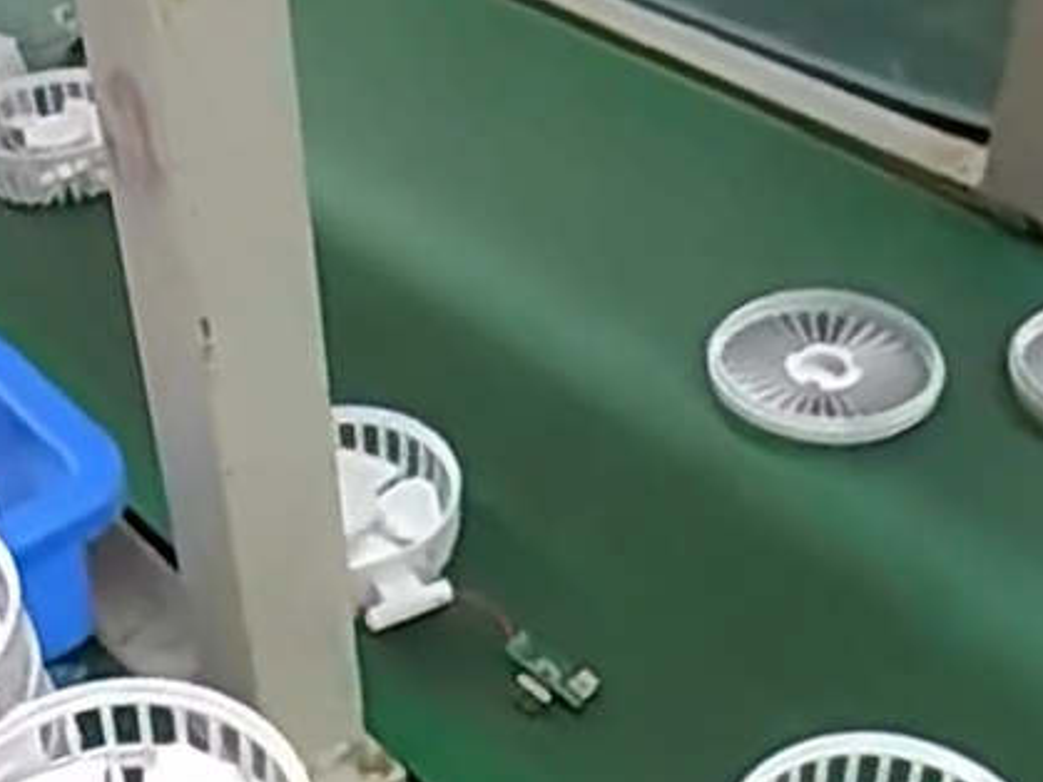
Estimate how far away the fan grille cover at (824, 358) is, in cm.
72.7
